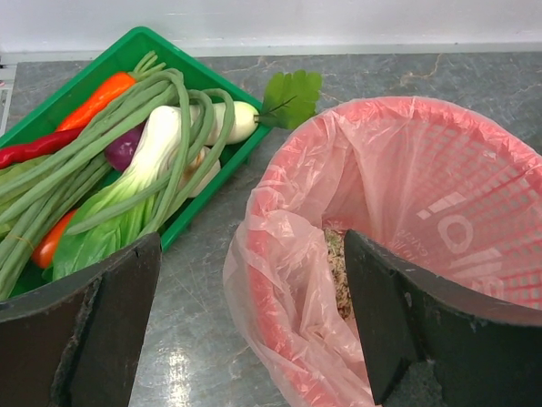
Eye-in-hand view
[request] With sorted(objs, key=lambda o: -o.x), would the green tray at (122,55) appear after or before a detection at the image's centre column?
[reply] after
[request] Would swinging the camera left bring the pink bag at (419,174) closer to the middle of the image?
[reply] no
